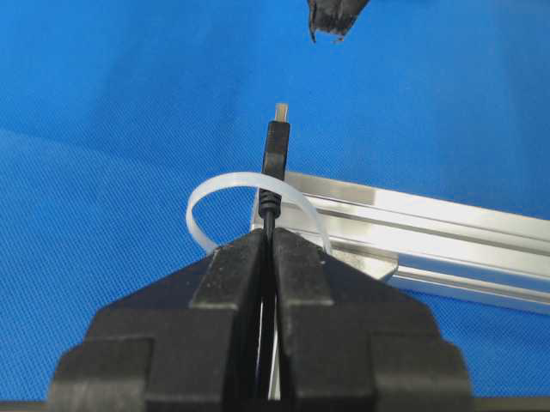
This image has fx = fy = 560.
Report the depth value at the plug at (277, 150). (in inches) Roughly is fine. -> 7 in.
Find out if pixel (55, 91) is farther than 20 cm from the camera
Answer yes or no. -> Yes.
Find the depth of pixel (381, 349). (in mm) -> 81 mm.
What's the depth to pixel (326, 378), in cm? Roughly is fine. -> 8 cm.
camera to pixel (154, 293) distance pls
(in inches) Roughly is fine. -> 4 in.
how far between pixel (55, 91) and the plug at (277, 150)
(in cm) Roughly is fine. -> 16 cm.
